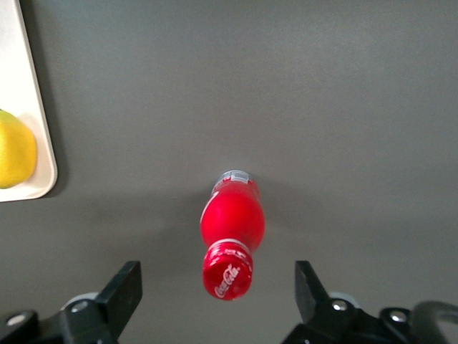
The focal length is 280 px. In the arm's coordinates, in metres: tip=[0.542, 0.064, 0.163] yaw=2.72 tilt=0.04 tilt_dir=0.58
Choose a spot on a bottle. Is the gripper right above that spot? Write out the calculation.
Bottle: at (232, 215)
Where the gripper would land: (214, 267)
Gap right in the picture: about 0.010 m
Gap up in the picture: about 0.017 m
Picture right, in the arm's axes = (cos(yaw), sin(yaw)) = (cos(2.72), sin(2.72)) = (-0.912, 0.409)
Picture up, in the arm's axes = (-sin(yaw), cos(yaw)) = (-0.409, -0.912)
Move = gap right * picture right + gap up * picture up = 0.010 * (-0.912, 0.409) + 0.017 * (-0.409, -0.912) = (-0.016, -0.011) m
New position = tip + move = (0.542, 0.064) + (-0.016, -0.011) = (0.526, 0.053) m
Length of the move = sqrt((-0.016)^2 + (-0.011)^2) = 0.019 m
Lined up (within 0.02 m)? 0.019 < 0.02, so yes
